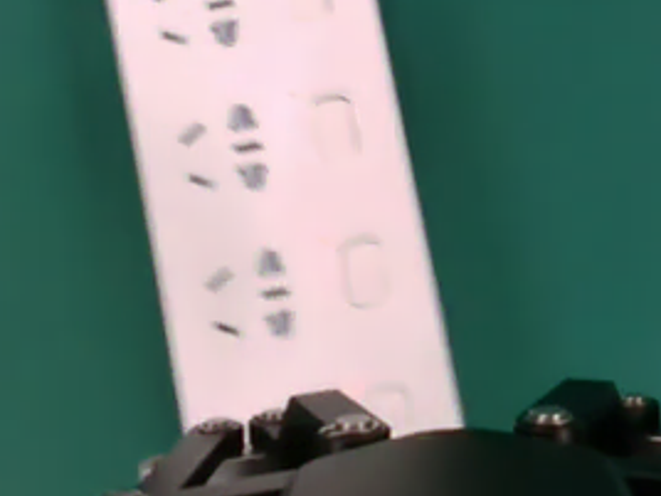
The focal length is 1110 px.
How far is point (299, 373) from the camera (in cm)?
30.8
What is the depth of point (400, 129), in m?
0.32
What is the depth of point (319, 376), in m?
0.31
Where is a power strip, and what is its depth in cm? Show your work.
Position in the image: (297, 287)
Edge pixels: (143, 191), (405, 144)
Apparent size = √((405 - 143)² + (191 - 144)²) = 266 px
True size ≈ 7.4 cm
Depth = focal length · true size / apparent size = 1110 · 7.4 / 266 = 30.9 cm
